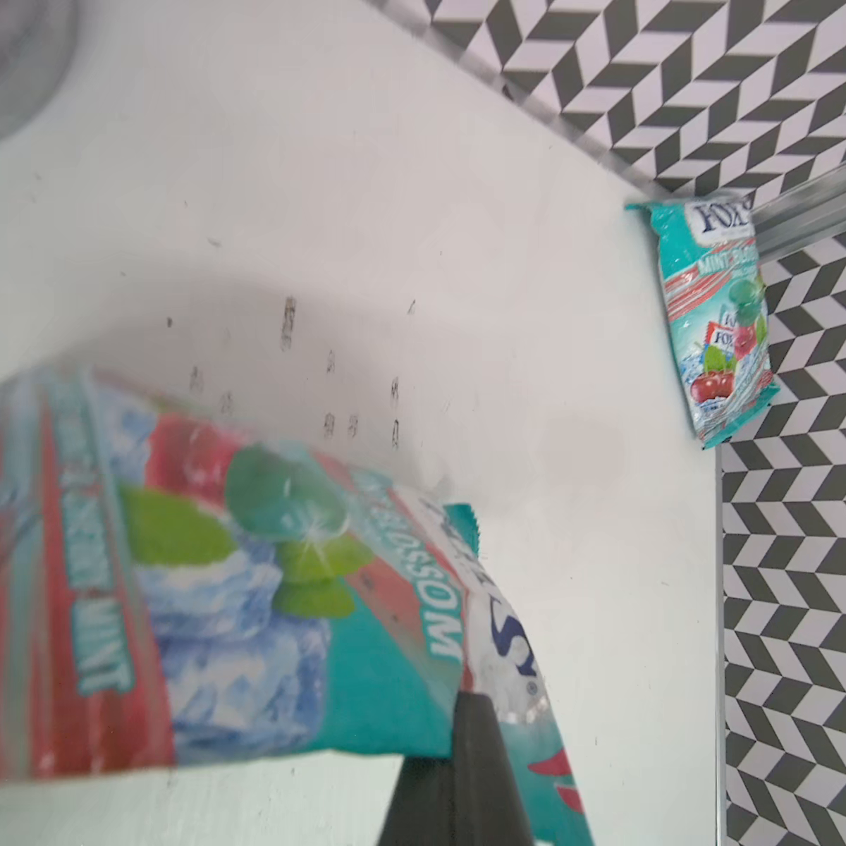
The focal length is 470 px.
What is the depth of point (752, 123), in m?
0.33
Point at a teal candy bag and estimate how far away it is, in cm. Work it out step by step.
Pixel: (709, 254)
Edges: (689, 200), (753, 416)
Apparent size = √((753 − 689)² + (416 − 200)²) = 225 px
Physical size ≈ 16.3 cm
Distance from the camera = focal length × physical size / apparent size = 470 × 16.3 / 225 = 34.0 cm
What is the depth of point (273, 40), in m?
0.21
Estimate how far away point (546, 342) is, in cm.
27.9
